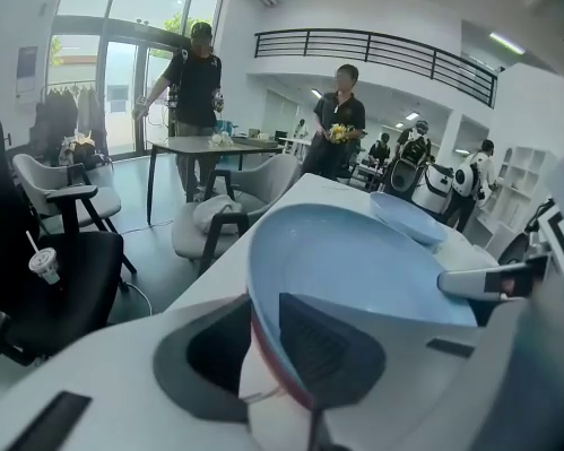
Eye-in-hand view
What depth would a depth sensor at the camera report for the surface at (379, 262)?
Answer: 17 cm
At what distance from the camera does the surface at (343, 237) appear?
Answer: 18 cm
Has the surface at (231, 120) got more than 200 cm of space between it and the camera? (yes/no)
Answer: yes
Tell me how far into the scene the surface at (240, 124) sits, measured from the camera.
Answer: 444 cm
